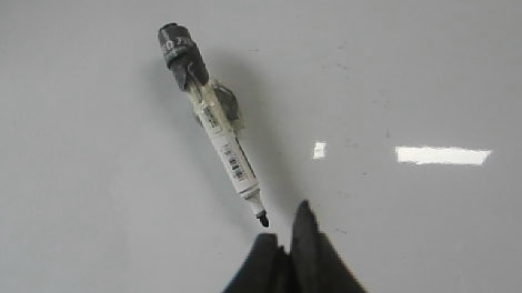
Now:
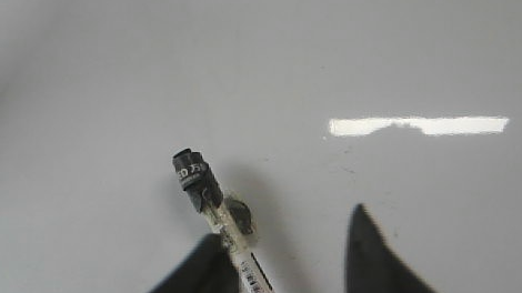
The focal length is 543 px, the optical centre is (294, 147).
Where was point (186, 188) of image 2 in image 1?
[170, 61]
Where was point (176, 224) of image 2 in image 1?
[156, 111]
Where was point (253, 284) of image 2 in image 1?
[236, 169]
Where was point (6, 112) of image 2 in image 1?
out of view
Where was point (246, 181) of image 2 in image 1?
[233, 71]
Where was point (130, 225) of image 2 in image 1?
[107, 109]
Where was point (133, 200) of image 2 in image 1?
[113, 83]
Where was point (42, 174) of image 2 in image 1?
[17, 50]
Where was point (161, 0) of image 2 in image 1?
out of view
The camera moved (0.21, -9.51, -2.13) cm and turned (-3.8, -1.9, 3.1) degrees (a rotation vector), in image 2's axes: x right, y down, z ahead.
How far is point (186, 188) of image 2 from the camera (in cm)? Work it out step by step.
In image 1: (170, 61)
Lens distortion: small
Corrected for the turn = (170, 61) rotated by (3.8, 1.9, -3.1) degrees = (182, 31)
Shift in y = 31 − 188 = -157 px
Pixels from centre = 31 − 147 = -116 px
Depth = (focal length × move down − pixels from centre × move ahead) ÷ shift = (543 × (-9.51) − (-116) × (-2.13)) ÷ (-157) = (-5163.93 − 247.08) ÷ (-157) = -5411.01 ÷ (-157) = 34.5 cm
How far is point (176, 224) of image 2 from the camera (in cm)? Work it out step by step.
In image 1: (156, 111)
Lens distortion: small
Corrected for the turn = (156, 111) rotated by (3.8, 1.9, -3.1) degrees = (172, 82)
Shift in y = 82 − 224 = -142 px
Pixels from centre = 82 − 147 = -65 px
Depth = (focal length × move down − pixels from centre × move ahead) ÷ shift = (543 × (-9.51) − (-65) × (-2.13)) ÷ (-142) = (-5163.93 − 138.45) ÷ (-142) = -5302.38 ÷ (-142) = 37.3 cm
